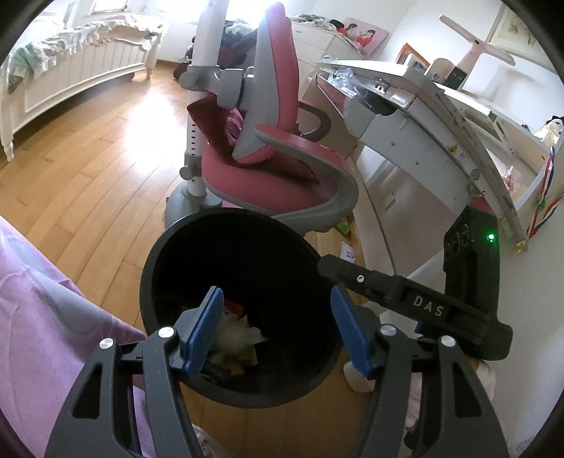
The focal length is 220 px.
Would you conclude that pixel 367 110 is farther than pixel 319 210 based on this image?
No

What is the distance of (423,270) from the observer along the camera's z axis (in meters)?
0.443

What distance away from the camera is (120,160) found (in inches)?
34.20

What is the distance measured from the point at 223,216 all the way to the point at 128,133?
4.116 ft

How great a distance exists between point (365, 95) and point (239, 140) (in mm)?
286

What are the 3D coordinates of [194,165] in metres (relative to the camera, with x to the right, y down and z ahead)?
(-0.255, -0.217, 0.615)

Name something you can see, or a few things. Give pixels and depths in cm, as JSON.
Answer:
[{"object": "bin", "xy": [176, 246], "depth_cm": 26.9}]

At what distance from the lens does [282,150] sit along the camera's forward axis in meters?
0.357

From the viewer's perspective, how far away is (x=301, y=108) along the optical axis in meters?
0.794

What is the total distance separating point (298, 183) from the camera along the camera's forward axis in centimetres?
50.4

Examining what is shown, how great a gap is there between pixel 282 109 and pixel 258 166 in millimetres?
173

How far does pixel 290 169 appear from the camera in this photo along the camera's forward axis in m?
0.522

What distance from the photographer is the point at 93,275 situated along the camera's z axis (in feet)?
1.728

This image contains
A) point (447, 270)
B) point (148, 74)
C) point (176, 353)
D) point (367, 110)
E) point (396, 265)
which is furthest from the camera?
point (148, 74)

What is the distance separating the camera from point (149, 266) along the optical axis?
21.3 cm

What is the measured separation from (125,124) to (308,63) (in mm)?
1603

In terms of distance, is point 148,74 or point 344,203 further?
point 148,74

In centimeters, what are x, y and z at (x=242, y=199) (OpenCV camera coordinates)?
(-8.1, -8.2, 49.6)
